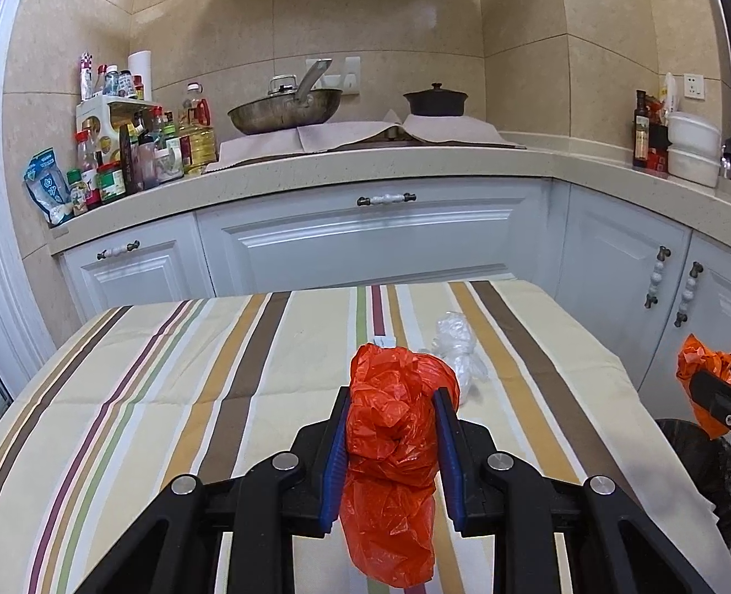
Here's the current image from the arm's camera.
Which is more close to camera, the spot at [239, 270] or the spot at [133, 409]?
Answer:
the spot at [133, 409]
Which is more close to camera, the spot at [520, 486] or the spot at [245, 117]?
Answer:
the spot at [520, 486]
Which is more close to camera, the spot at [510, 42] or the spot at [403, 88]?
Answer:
the spot at [510, 42]
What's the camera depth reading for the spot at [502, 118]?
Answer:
101.9 centimetres
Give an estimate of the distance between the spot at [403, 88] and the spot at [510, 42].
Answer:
42.4 centimetres
